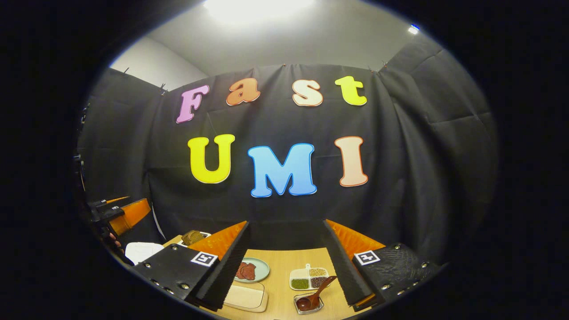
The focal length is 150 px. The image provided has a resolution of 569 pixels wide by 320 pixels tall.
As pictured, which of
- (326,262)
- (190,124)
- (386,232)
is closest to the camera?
(326,262)

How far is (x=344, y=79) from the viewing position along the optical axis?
778 mm

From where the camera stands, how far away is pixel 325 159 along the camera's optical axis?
2.389 feet

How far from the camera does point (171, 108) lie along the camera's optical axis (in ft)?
2.373

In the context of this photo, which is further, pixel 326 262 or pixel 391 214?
pixel 391 214

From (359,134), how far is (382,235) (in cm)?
71.1

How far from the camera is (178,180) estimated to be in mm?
712

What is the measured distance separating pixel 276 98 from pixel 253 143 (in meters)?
0.353

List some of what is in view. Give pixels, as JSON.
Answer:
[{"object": "small clear square holder", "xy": [319, 306]}]

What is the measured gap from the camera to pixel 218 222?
0.719 m

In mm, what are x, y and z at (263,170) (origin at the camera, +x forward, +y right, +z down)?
(747, -114, 48)

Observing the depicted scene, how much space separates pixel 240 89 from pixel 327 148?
711 mm

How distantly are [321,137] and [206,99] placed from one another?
816 millimetres

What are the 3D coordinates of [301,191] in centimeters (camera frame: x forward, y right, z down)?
(72.1, 8.2, 17.0)

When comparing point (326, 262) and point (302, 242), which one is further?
point (302, 242)

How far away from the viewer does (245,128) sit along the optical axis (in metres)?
0.770

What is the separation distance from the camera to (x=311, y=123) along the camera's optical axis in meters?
0.756

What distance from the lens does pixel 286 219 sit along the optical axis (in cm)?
70.8
